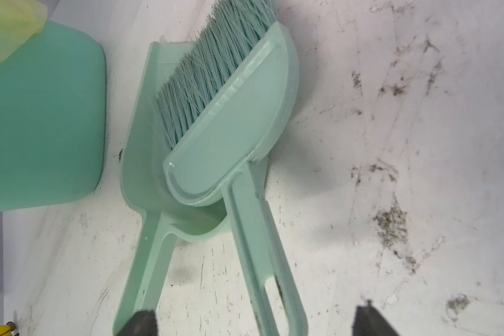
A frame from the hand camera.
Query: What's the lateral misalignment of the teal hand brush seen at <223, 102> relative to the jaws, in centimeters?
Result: left: 1.5
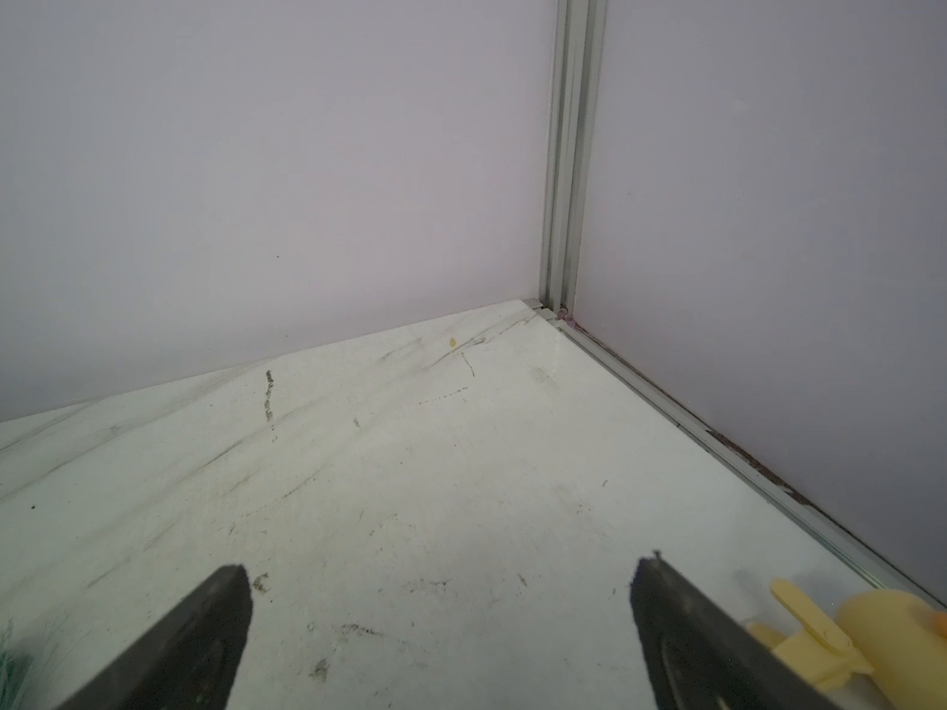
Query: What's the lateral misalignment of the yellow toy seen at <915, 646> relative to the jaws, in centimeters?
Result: right: 17.5
